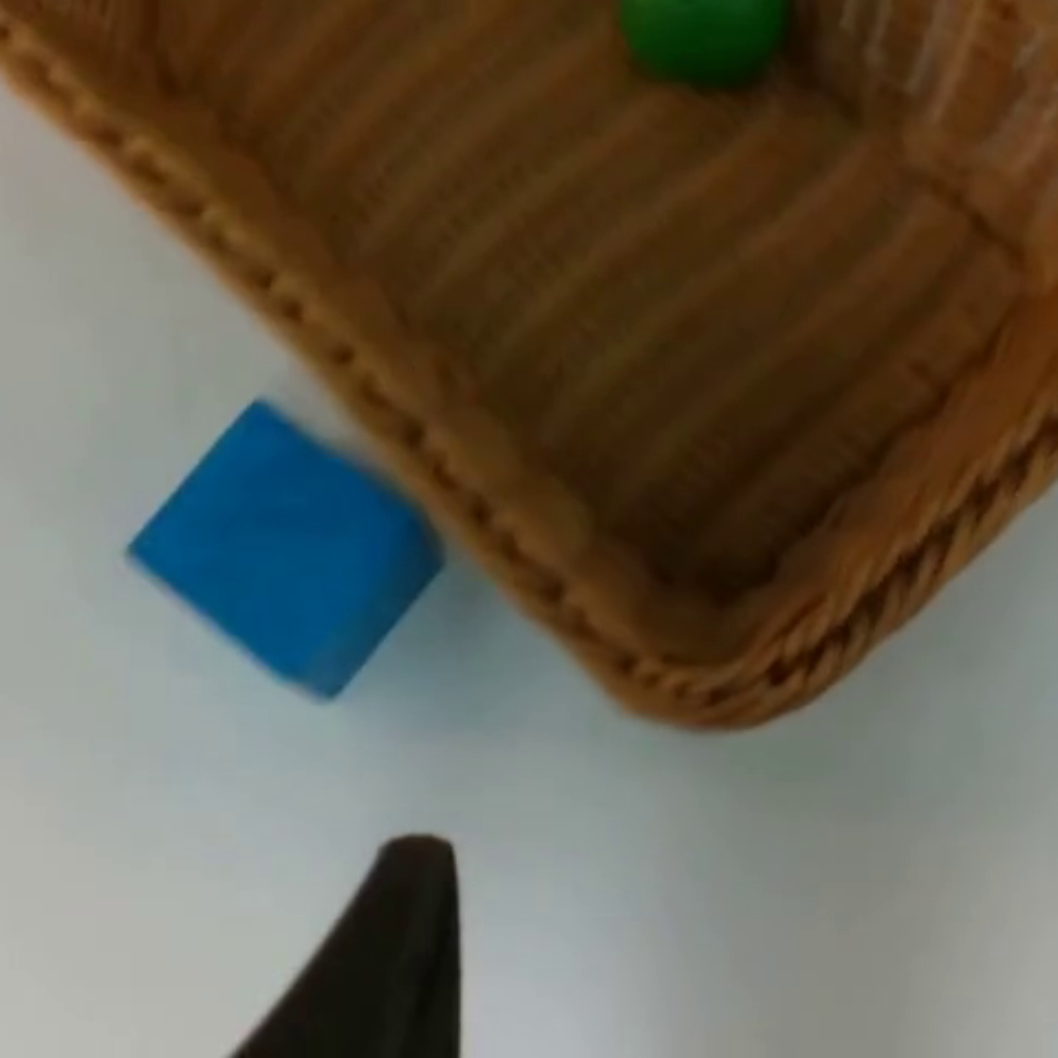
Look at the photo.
What's the 3D distance the green ball @ 699,34 to the blue cube @ 281,545 in mm? -> The green ball and the blue cube are 164 millimetres apart.
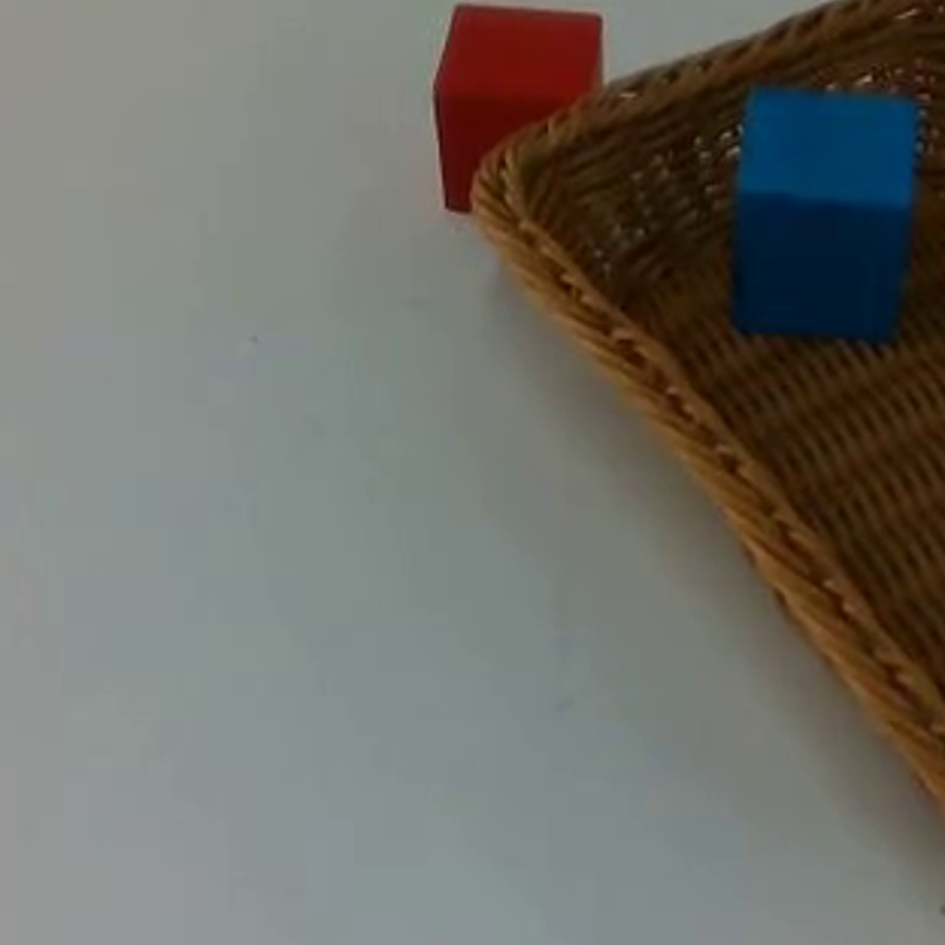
What's the 3D distance the blue cube @ 825,210 to the red cube @ 516,98 in mm? -> The blue cube @ 825,210 and the red cube @ 516,98 are 121 millimetres apart.
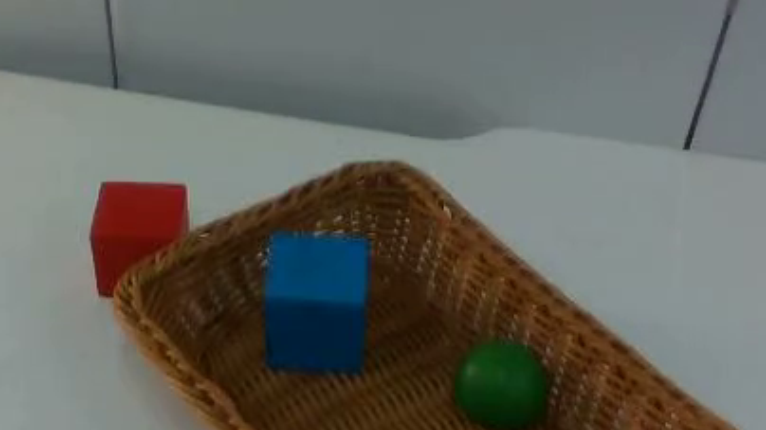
What's the 3D distance the blue cube @ 319,302 to the red cube @ 139,233 in mm? -> The blue cube @ 319,302 and the red cube @ 139,233 are 122 millimetres apart.
